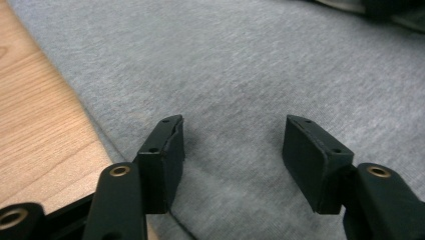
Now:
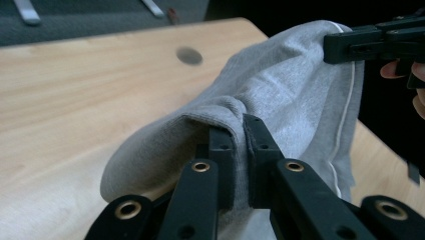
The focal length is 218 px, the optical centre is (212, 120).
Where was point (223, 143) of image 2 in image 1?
on the gripper
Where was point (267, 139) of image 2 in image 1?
on the gripper
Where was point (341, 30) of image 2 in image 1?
moved
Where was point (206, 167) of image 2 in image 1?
on the gripper
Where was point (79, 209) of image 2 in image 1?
[21, 49]
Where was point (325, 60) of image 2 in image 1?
moved
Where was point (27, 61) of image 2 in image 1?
out of view
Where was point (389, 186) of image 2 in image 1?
out of view
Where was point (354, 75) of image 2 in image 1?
moved
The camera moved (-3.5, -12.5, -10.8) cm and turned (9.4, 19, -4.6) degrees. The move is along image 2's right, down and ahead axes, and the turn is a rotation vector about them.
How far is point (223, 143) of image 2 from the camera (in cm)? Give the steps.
In image 1: it moves with the camera, so can't triangulate
Depth ≈ 8.2 cm
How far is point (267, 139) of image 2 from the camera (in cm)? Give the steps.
In image 1: it moves with the camera, so can't triangulate
Depth ≈ 8.3 cm
